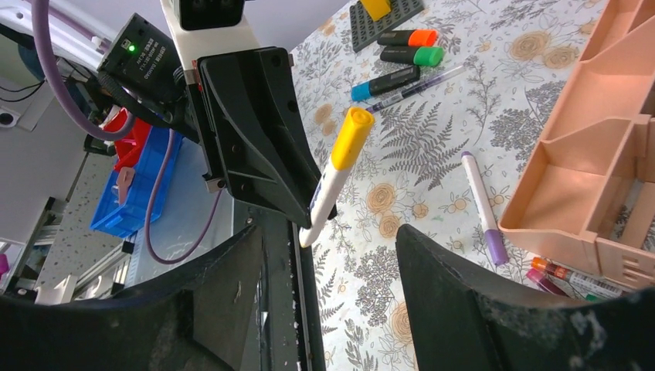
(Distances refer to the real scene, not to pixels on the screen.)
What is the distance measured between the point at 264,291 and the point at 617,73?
0.449m

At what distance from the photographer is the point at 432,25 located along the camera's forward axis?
48.3 centimetres

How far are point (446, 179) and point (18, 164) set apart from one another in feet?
8.336

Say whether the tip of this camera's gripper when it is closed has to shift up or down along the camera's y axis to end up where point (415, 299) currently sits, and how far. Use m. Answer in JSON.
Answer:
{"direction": "down", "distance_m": 0.020}

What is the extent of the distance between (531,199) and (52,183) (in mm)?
2615

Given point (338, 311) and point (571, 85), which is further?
point (338, 311)

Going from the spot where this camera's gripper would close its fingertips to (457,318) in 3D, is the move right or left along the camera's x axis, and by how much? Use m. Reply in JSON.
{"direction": "right", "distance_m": 0.030}

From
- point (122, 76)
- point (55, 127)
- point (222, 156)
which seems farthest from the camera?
point (55, 127)

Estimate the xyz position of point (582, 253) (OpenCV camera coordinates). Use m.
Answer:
(0.162, 0.042, 0.214)

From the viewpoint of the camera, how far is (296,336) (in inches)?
15.70

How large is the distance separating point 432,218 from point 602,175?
14.8 cm

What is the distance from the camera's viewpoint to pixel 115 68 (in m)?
0.253

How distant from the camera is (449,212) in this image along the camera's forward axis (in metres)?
0.345

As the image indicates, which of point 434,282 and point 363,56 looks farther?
point 363,56

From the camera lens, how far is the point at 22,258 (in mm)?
1865

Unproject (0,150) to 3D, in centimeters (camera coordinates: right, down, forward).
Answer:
(-190.4, -22.5, 190.8)

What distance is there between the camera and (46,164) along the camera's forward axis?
2060 millimetres

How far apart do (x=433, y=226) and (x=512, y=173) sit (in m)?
0.092

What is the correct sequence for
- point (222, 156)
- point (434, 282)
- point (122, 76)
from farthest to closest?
point (122, 76) → point (222, 156) → point (434, 282)

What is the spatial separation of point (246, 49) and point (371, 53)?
0.356 meters

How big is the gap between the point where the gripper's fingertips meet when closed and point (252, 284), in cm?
4.1

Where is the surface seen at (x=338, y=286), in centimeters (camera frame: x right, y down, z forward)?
(0.9, 11.4, 39.2)

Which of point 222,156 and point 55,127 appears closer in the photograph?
point 222,156

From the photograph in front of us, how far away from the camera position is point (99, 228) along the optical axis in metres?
0.817

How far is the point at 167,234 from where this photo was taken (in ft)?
2.376

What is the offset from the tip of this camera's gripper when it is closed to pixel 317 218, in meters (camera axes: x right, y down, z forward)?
(-0.007, -0.001, 0.047)

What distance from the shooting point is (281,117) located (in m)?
0.224
